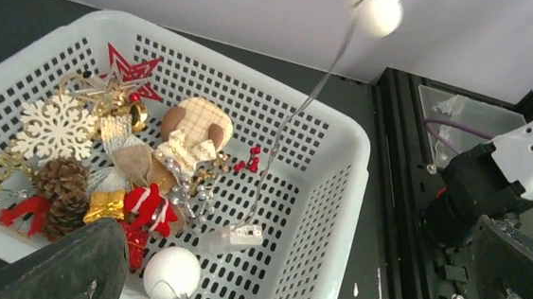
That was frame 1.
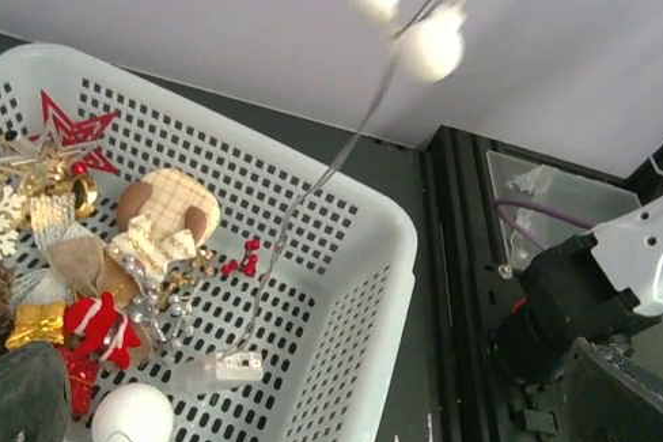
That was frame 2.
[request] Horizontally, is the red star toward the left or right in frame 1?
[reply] left
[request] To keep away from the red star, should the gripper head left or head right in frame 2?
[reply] right
